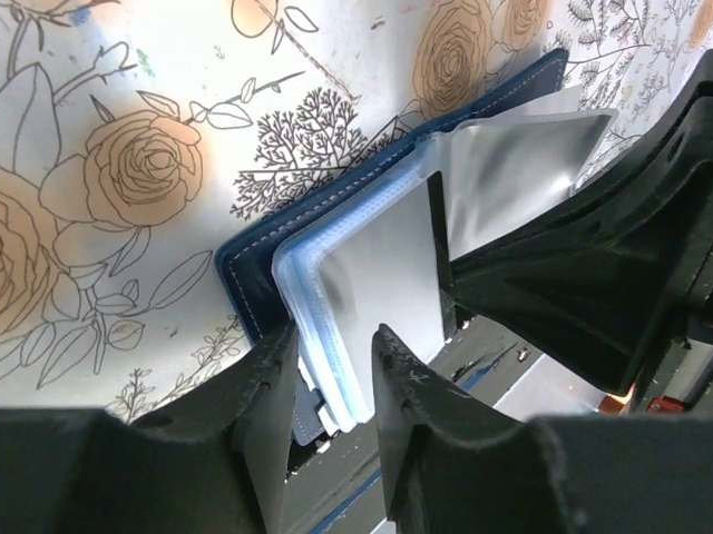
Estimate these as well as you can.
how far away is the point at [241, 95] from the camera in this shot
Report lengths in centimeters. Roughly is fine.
I'd say 11 centimeters.

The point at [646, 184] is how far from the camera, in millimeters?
Somewhere near 123 millimeters.

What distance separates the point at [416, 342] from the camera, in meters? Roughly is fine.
The depth is 0.20 meters.

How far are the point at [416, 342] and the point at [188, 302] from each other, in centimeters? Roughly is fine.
About 10 centimeters, straight-line.

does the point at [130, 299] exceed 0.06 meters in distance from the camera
Yes.

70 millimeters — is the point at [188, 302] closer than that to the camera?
No.

